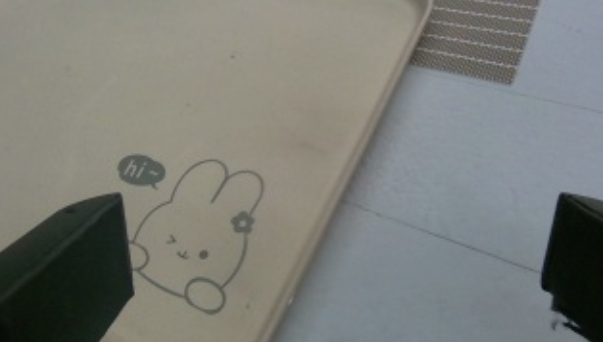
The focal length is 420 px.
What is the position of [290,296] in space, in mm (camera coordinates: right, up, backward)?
(-4, -53, -175)

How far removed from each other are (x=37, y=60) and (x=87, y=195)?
143 mm

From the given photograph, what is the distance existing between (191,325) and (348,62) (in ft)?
0.547

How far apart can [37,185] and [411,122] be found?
0.216 m

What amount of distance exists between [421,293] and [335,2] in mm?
195

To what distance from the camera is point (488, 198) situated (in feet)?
0.629

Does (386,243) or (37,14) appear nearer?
(386,243)

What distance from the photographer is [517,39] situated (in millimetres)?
240

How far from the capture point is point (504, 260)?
0.579ft

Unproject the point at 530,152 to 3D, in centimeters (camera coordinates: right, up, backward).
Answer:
(11.0, 0.9, -20.1)

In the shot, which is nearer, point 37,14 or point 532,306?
point 532,306

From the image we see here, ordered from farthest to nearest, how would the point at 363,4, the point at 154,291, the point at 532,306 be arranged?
the point at 363,4
the point at 154,291
the point at 532,306

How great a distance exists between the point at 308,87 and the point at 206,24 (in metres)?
0.101

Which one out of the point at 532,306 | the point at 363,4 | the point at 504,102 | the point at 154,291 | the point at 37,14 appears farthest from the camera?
the point at 37,14

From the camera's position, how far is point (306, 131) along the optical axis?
228mm

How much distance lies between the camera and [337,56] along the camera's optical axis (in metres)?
0.253

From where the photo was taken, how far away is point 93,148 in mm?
249

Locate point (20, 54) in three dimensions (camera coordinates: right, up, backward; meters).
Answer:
(-0.213, 0.088, -0.314)

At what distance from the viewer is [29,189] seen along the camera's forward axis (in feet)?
0.788

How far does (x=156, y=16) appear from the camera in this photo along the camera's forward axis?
1.011 ft

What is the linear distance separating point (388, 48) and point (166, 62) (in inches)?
5.70

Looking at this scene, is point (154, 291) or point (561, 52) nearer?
point (154, 291)

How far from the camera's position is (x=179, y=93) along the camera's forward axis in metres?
0.261
